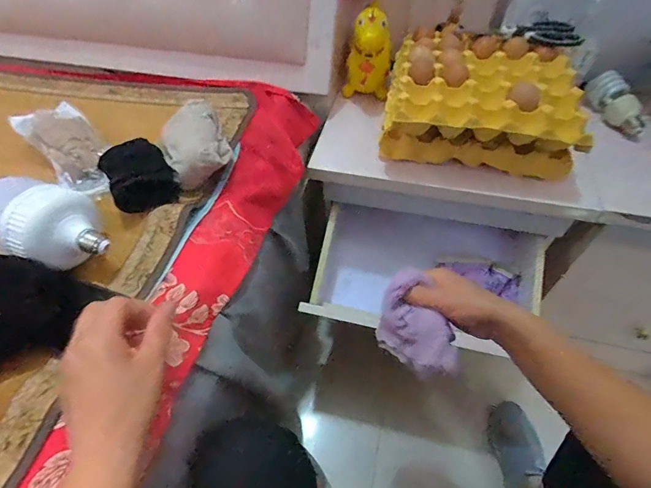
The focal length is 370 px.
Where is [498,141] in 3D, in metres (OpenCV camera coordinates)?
(0.256, -0.151, 0.546)

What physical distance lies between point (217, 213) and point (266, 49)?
0.38 metres

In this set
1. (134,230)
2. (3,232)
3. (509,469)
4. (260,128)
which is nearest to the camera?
(3,232)

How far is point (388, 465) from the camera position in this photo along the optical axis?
30.68 inches

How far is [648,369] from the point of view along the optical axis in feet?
2.73

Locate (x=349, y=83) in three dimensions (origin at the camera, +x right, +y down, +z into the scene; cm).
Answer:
(4.8, -31.8, 73.1)

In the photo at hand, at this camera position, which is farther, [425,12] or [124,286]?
[425,12]

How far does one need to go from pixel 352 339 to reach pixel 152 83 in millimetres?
686

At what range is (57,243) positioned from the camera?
1.295ft

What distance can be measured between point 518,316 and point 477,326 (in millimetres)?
44

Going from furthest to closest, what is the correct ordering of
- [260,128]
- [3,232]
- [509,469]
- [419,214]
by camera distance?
[509,469] → [419,214] → [260,128] → [3,232]

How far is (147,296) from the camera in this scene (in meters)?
0.41

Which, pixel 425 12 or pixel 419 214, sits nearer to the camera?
pixel 419 214

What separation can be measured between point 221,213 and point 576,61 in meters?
0.67

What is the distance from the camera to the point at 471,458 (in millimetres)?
774

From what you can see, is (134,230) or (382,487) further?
(382,487)

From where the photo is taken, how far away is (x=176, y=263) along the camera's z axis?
442 millimetres

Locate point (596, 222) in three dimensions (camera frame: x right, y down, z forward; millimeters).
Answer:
(422, -34, 573)

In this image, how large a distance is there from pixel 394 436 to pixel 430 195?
0.54 metres

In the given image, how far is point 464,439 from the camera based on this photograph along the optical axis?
792mm

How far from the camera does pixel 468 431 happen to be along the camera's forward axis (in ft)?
2.61

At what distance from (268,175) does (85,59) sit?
0.58m

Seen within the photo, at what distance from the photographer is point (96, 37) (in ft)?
2.50
